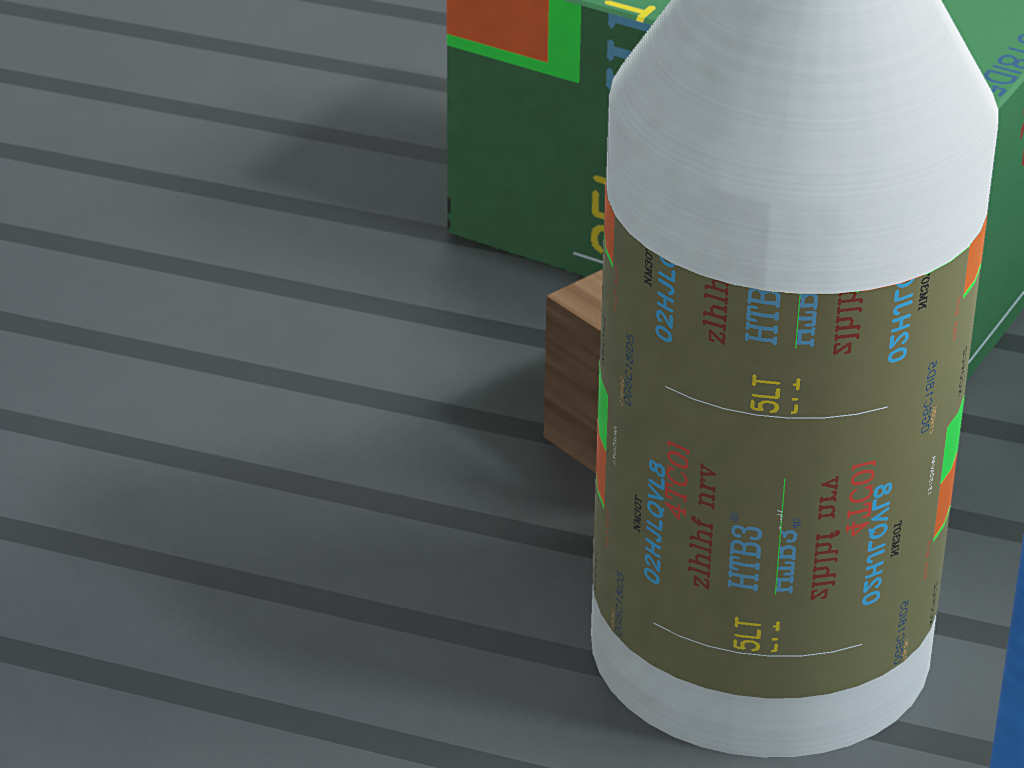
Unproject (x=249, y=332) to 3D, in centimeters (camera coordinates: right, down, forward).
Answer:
(-6.1, -1.2, 64.8)

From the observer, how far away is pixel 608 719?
1.776 ft

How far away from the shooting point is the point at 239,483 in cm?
60.1

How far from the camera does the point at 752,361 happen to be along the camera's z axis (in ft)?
1.579

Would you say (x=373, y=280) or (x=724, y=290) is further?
(x=373, y=280)

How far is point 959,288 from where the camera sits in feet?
1.600

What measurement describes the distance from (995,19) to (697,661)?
180 millimetres

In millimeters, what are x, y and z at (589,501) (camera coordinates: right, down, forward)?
(17, 25, 597)

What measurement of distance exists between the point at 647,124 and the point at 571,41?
16.3 cm

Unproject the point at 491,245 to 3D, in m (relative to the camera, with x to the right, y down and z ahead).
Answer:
(-0.005, -0.033, 0.678)

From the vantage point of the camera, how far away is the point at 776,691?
52.3cm

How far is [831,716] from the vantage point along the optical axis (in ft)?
1.737

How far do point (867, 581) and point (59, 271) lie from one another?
24.1cm

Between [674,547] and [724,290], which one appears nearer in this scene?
[724,290]

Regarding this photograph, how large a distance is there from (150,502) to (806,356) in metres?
0.175

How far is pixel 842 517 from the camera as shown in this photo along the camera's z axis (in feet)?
1.643

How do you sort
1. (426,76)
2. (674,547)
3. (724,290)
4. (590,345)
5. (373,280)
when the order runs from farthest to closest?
(426,76) > (373,280) > (590,345) > (674,547) > (724,290)

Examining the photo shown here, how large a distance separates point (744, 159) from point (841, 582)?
0.293 ft

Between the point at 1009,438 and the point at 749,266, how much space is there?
0.165 m

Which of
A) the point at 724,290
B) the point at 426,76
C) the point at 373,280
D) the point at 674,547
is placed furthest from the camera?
the point at 426,76

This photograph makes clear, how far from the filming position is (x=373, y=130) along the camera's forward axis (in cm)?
72.4

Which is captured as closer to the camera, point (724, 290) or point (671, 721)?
point (724, 290)

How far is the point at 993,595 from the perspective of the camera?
0.573 metres
